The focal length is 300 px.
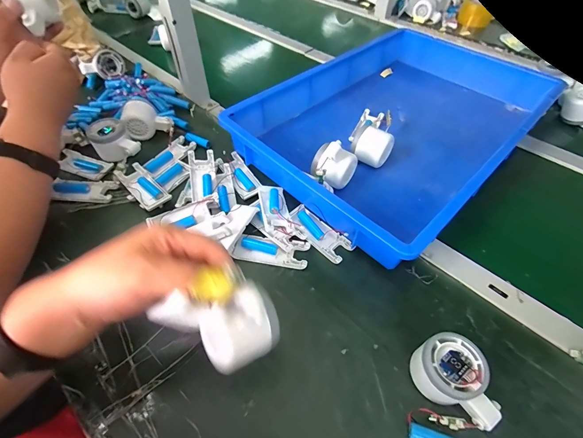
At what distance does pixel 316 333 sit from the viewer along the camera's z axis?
1.140 feet

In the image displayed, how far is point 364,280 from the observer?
39.0 cm

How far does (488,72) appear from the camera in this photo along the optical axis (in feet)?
2.06

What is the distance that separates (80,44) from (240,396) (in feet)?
2.43

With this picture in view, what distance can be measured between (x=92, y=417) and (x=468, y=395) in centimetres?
36.2

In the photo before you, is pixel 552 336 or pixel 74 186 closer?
pixel 552 336

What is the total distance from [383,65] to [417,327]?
601 mm

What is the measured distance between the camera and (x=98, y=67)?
2.049 ft

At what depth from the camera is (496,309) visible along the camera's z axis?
37.1 centimetres

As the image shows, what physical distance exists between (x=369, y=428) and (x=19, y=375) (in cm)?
30.8

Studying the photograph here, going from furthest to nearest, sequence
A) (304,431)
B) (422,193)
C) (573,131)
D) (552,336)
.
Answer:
(573,131) > (422,193) > (552,336) > (304,431)

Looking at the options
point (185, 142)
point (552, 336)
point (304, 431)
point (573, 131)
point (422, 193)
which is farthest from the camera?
point (573, 131)

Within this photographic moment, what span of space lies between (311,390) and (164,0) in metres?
0.60

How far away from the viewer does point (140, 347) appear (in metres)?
0.34

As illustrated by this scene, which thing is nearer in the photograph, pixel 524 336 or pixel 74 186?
pixel 524 336

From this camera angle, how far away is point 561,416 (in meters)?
0.30

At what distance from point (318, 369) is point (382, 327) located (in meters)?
0.09

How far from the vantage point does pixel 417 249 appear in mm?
336

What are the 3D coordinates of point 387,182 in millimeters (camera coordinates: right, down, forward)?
(155, -59, 486)

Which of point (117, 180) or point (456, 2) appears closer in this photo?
point (117, 180)

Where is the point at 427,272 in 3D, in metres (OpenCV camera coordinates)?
(0.181, 0.072, 0.399)

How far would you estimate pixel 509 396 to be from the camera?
309 millimetres

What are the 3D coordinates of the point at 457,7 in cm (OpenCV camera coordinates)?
(51.6, -65.4, 92.6)
